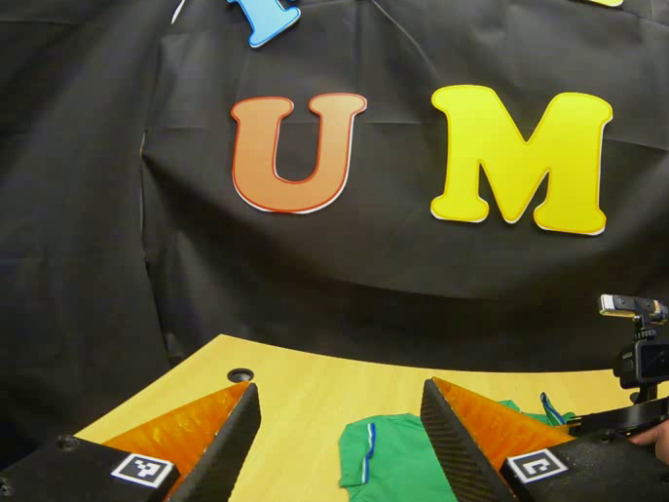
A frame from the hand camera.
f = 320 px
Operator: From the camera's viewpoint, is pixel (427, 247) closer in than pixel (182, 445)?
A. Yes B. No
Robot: B. No
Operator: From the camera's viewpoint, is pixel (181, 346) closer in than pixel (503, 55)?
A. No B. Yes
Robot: A. No
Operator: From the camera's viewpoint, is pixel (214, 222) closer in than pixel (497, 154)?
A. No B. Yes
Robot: A. No
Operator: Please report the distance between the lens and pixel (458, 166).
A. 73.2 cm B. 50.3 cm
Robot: B. 50.3 cm
